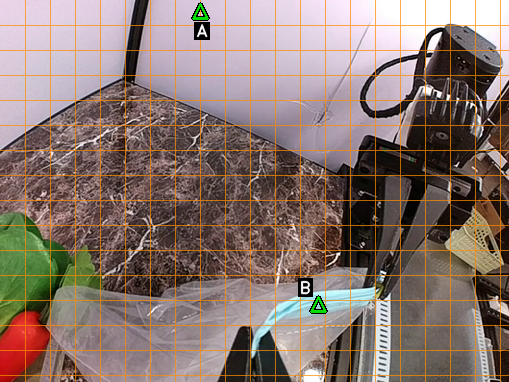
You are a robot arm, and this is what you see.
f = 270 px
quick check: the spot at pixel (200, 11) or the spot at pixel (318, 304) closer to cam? The spot at pixel (318, 304).
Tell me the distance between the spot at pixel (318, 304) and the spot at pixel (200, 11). 75.0 centimeters.
